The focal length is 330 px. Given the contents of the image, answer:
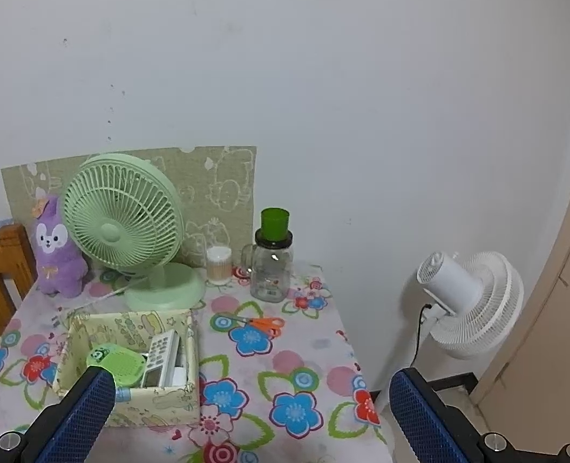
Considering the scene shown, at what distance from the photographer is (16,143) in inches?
21.67

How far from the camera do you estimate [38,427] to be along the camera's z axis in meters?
0.061

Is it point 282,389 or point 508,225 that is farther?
point 508,225

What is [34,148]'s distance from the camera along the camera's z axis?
56.9 cm

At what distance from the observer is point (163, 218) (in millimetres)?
484

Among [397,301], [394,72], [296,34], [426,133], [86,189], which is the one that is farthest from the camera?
[397,301]

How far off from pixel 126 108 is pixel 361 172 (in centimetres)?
53.0

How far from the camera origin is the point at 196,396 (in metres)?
0.380

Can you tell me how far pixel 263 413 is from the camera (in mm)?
445

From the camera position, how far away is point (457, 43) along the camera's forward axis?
2.058ft

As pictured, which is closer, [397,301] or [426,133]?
[426,133]

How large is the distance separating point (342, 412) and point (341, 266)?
0.449 m

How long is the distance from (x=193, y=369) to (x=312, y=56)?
1.989ft

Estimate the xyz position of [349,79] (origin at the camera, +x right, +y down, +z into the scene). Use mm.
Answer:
(141, -323, 645)

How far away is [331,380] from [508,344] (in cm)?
106.9

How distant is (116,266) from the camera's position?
52.5 cm

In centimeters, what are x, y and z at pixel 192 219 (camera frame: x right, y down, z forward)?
(-20.6, -2.8, 73.1)

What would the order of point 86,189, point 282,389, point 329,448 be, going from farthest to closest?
point 282,389
point 86,189
point 329,448

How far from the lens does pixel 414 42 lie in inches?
24.39

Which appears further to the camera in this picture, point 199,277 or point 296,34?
point 199,277

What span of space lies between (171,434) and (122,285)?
402mm

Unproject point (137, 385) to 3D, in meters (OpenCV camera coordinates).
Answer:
(-0.212, 0.219, 0.408)

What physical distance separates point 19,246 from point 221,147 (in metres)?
0.544
